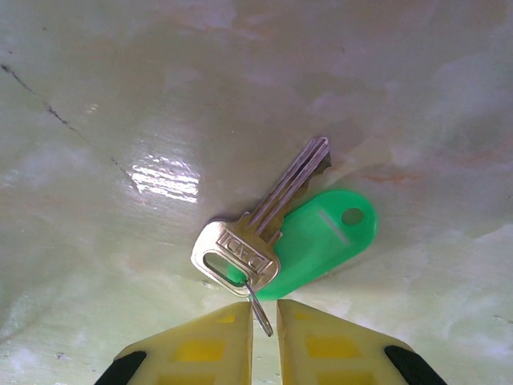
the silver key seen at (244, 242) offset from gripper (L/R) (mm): 6 to the left
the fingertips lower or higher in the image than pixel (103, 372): higher
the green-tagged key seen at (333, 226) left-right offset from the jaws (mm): 19 to the right
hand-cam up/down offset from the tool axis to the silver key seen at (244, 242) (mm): 22 up
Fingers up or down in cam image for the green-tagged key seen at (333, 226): up
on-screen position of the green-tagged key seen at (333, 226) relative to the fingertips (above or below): above
